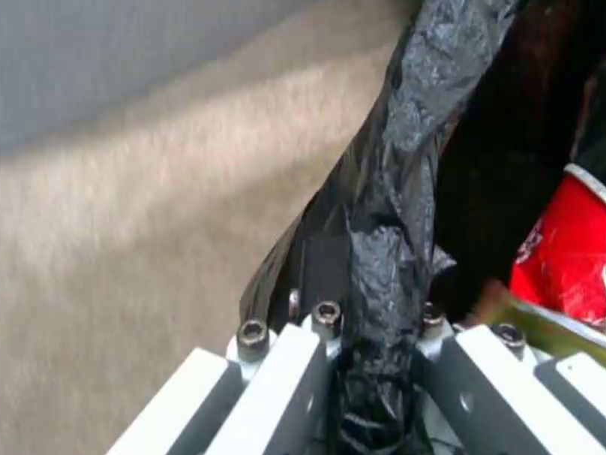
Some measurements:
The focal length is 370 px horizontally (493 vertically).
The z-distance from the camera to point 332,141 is 0.534 meters.
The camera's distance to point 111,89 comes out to 0.405 meters.
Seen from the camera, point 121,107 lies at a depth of 0.425 meters.
